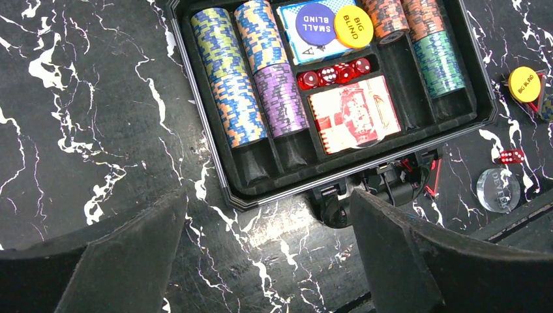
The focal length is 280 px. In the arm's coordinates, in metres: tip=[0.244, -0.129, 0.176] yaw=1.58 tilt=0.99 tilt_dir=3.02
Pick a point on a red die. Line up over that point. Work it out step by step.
Red die: at (510, 157)
Going straight down, the gripper lands at: (243, 190)
Error right in the image ≈ 0.351 m
Error up in the image ≈ 0.043 m
Image right, in the arm's axes = (cos(yaw), sin(yaw)) = (cos(1.58), sin(1.58)) = (-0.009, 1.000)
Image up, in the arm's axes = (-sin(yaw), cos(yaw)) = (-1.000, -0.009)
Move = error right · image right + error up · image up = 0.351 · (-0.009, 1.000) + 0.043 · (-1.000, -0.009) = (-0.046, 0.351) m
Goal = tip + move = (0.244, -0.129) + (-0.046, 0.351) = (0.198, 0.222) m
Length of the move = √((-0.046)² + 0.351²) = 0.354 m
Lined up before the move (within 0.02 m)? 0.354 ≥ 0.02, so no
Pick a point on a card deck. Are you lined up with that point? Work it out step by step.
Card deck: at (353, 114)
Going straight down, the gripper lands at: (243, 190)
Error right in the image ≈ 0.115 m
Error up in the image ≈ 0.080 m
Image right, in the arm's axes = (cos(yaw), sin(yaw)) = (cos(1.58), sin(1.58)) = (-0.009, 1.000)
Image up, in the arm's axes = (-sin(yaw), cos(yaw)) = (-1.000, -0.009)
Move = error right · image right + error up · image up = 0.115 · (-0.009, 1.000) + 0.080 · (-1.000, -0.009) = (-0.081, 0.114) m
Goal = tip + move = (0.244, -0.129) + (-0.081, 0.114) = (0.163, -0.015) m
Length of the move = √((-0.081)² + 0.114²) = 0.140 m
Lined up (within 0.02 m)? 0.140 ≥ 0.02, so no
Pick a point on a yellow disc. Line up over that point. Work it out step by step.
Yellow disc: at (353, 27)
Going straight down, the gripper lands at: (243, 190)
Error right in the image ≈ 0.118 m
Error up in the image ≈ 0.178 m
Image right, in the arm's axes = (cos(yaw), sin(yaw)) = (cos(1.58), sin(1.58)) = (-0.009, 1.000)
Image up, in the arm's axes = (-sin(yaw), cos(yaw)) = (-1.000, -0.009)
Move = error right · image right + error up · image up = 0.118 · (-0.009, 1.000) + 0.178 · (-1.000, -0.009) = (-0.179, 0.116) m
Goal = tip + move = (0.244, -0.129) + (-0.179, 0.116) = (0.065, -0.013) m
Length of the move = √((-0.179)² + 0.116²) = 0.213 m
Lined up before the move (within 0.02 m)? 0.213 ≥ 0.02, so no
